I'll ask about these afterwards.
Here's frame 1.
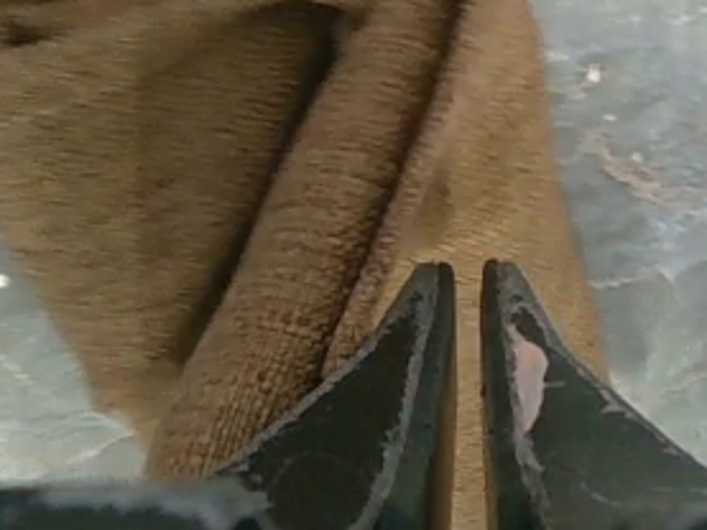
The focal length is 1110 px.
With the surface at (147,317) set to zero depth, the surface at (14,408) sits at 2.5cm.
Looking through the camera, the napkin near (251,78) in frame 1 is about 15.1cm away.
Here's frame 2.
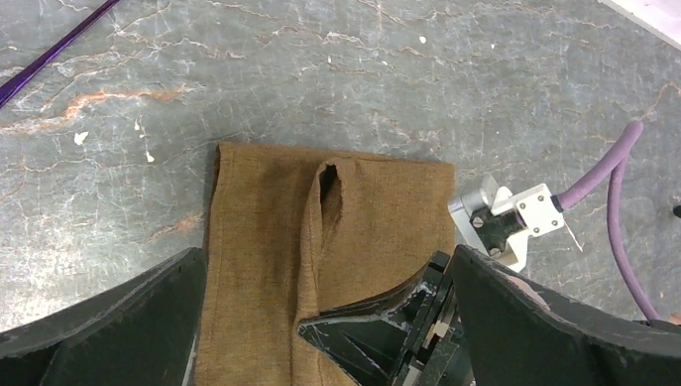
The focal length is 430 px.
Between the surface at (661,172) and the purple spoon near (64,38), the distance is 75.8cm.
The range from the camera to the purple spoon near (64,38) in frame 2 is 29.7cm.
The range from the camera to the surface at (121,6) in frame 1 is 14.1cm.
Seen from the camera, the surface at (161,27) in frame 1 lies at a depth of 13.9cm.
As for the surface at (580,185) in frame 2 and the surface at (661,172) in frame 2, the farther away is the surface at (661,172) in frame 2.
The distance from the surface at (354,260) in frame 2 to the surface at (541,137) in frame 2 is 29.1cm.
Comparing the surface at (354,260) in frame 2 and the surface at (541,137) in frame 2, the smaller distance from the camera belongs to the surface at (354,260) in frame 2.
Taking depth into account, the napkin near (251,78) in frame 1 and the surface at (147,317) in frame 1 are 3.9cm apart.
